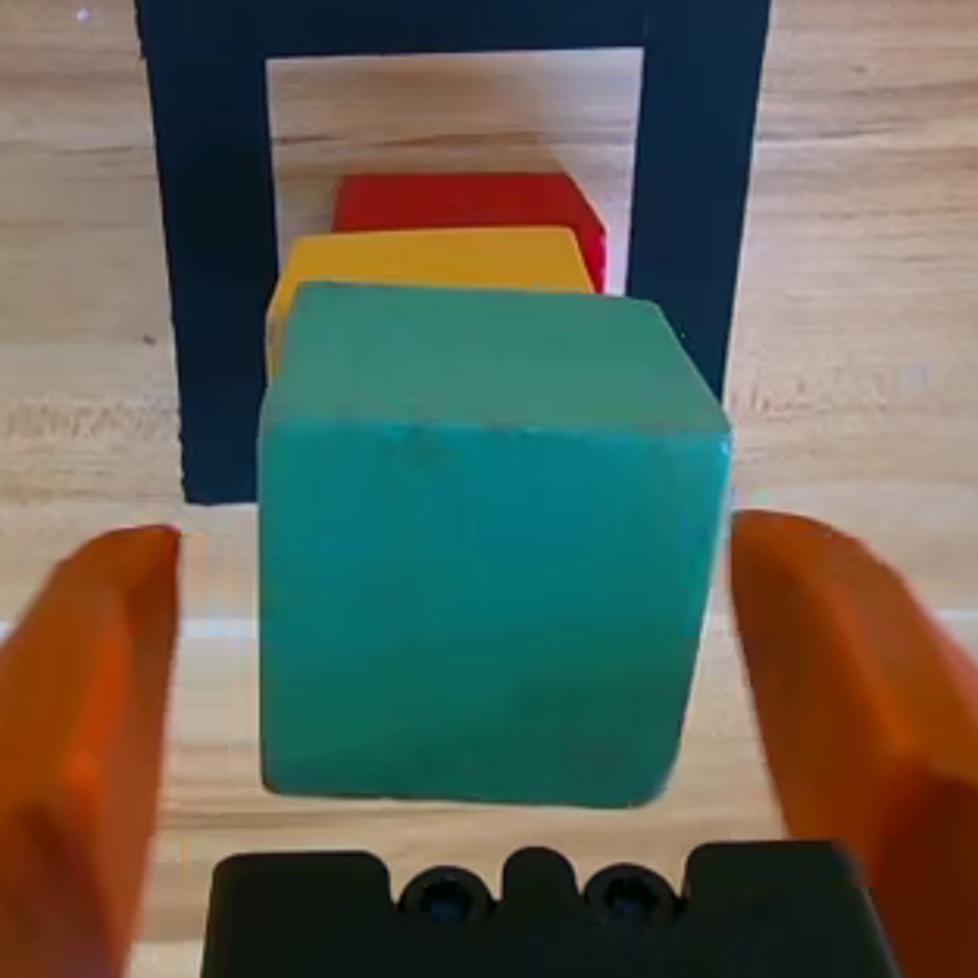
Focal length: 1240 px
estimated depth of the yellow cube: 170 mm
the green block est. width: 39 mm
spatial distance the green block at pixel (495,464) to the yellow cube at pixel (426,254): 73 mm
